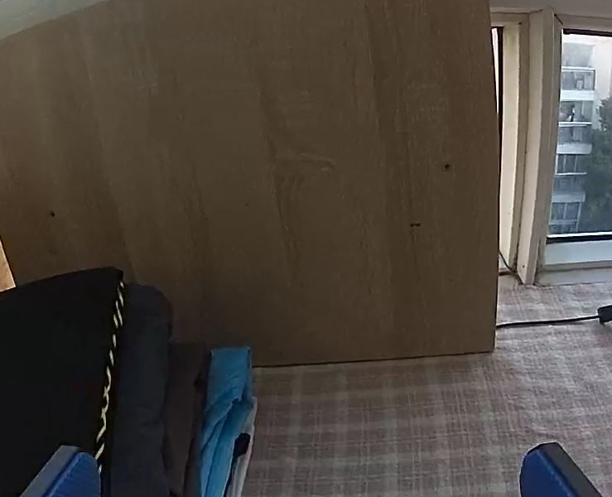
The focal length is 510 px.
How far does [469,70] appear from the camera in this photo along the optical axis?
0.418 meters

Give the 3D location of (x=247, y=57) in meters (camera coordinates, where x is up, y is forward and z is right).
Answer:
(0.171, 0.432, -0.052)

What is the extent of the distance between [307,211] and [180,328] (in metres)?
0.199

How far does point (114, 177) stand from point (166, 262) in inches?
4.10

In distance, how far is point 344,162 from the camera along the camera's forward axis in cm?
46.3

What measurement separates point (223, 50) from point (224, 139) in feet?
0.274

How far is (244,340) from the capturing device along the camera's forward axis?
549 mm

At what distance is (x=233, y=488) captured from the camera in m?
0.416

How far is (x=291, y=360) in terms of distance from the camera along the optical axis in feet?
1.817

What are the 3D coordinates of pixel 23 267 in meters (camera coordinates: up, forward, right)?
(-0.016, 0.542, -0.337)

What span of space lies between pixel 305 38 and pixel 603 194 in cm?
45.9

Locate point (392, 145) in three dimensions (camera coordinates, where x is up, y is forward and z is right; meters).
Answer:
(0.094, 0.453, 0.078)

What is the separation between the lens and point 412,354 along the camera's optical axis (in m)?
0.538

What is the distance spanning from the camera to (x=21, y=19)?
44.2cm

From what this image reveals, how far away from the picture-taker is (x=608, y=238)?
64.0cm

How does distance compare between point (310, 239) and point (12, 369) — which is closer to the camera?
point (12, 369)

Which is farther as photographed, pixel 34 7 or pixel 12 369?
pixel 34 7

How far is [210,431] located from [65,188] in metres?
0.294

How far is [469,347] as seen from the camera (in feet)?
1.734

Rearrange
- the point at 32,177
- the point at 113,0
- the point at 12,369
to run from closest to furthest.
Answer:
the point at 12,369 → the point at 113,0 → the point at 32,177

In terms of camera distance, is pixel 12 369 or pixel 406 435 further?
pixel 406 435

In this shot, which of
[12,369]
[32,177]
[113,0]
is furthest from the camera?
[32,177]

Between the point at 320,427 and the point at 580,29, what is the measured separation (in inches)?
19.99
